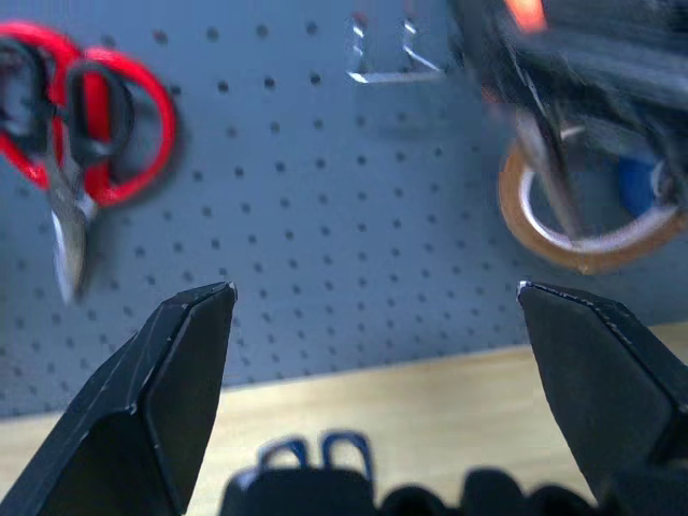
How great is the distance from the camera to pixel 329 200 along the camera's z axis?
0.268 m

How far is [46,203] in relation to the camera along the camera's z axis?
0.242m

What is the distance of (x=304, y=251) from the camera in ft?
0.952

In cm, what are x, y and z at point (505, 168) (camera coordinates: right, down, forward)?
(9.6, -5.5, 24.8)

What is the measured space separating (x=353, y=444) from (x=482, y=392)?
0.119 meters

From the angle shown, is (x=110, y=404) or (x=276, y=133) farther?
(x=276, y=133)

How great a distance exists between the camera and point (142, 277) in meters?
0.285

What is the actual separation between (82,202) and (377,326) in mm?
226

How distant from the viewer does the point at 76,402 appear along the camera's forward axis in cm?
6.2

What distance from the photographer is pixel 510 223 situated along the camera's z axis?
0.858ft

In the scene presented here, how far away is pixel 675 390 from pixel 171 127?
0.230 m

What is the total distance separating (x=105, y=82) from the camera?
203mm

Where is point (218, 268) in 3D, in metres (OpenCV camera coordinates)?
(-0.085, 0.005, 0.289)

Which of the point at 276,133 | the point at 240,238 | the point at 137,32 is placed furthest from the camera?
the point at 240,238

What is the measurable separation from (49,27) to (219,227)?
129 mm

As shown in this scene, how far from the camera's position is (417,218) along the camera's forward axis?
28.6 cm

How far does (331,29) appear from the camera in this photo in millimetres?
208

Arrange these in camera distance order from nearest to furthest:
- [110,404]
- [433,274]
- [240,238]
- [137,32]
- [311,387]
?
[110,404]
[137,32]
[240,238]
[433,274]
[311,387]

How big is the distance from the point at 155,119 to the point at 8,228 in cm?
11.8

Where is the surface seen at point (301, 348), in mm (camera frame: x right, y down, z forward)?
(-35, 73, 353)

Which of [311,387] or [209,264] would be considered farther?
[311,387]

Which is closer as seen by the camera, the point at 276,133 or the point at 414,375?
the point at 276,133

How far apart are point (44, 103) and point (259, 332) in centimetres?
20.5
